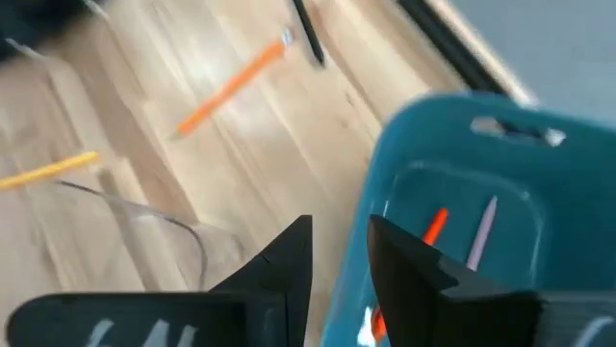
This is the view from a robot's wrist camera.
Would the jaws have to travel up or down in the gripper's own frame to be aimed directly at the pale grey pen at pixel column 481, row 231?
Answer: Down
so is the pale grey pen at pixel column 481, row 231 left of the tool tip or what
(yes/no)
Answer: No
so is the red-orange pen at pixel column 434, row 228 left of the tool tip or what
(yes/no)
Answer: No
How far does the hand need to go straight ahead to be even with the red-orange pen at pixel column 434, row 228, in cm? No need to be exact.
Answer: Approx. 18cm
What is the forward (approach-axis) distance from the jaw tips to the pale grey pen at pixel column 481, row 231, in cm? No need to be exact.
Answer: Approx. 17cm
